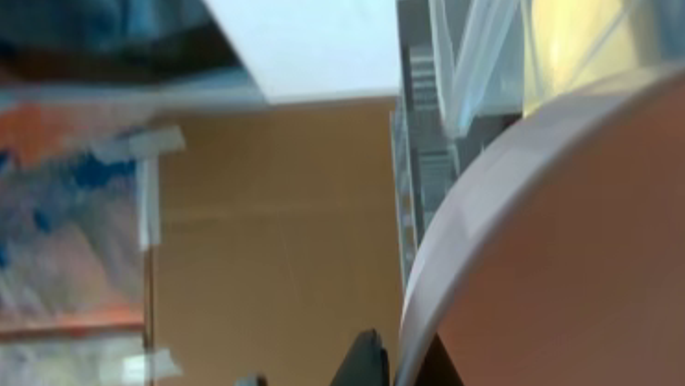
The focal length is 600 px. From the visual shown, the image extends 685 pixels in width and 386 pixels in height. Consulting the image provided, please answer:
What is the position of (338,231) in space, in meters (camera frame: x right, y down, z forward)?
(-0.004, 0.076, 1.210)

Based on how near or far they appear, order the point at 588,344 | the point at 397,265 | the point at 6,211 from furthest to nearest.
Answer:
1. the point at 6,211
2. the point at 397,265
3. the point at 588,344

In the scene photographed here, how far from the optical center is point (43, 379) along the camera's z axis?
124.7 cm

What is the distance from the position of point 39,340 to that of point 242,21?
79.5 cm

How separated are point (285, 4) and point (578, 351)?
2.599 ft

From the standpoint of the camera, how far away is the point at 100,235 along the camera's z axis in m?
1.265

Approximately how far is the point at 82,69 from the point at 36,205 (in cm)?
29.6

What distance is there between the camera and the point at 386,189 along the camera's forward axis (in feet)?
3.962

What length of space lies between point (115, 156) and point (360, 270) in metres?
0.560

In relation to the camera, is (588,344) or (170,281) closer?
(588,344)

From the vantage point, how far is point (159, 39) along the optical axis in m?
1.221

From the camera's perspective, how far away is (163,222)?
125.5 centimetres

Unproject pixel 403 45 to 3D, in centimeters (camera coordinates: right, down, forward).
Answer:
(5.6, -13.5, 53.9)

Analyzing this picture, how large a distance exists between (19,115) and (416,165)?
1066 millimetres

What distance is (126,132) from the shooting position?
4.171 feet

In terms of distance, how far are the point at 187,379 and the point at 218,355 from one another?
0.077 metres

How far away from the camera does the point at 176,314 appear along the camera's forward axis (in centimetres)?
123.2

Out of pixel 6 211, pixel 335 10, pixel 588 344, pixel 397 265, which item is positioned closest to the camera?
pixel 588 344

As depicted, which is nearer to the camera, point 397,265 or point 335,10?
point 335,10

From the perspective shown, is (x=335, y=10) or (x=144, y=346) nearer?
(x=335, y=10)

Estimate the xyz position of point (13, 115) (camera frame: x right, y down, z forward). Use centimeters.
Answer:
(-68.1, -16.4, 129.0)

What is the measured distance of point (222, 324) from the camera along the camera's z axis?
47.97 inches

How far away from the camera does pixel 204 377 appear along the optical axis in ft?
3.972
